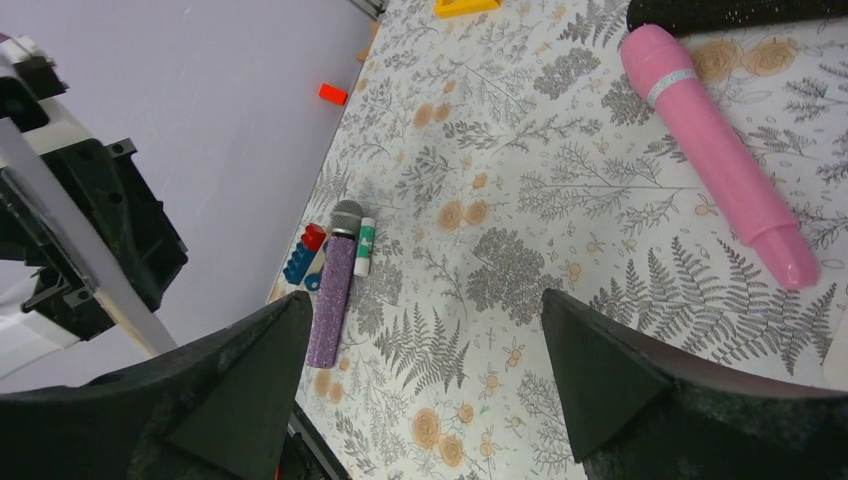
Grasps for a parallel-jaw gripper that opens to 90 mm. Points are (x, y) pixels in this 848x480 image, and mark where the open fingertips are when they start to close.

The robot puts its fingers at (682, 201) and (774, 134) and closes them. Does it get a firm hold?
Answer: Yes

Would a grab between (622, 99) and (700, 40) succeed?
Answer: No

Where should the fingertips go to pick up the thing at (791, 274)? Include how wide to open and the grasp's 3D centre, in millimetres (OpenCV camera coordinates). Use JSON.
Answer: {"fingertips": [[676, 170], [752, 126]], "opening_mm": 55, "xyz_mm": [214, -72, 323]}

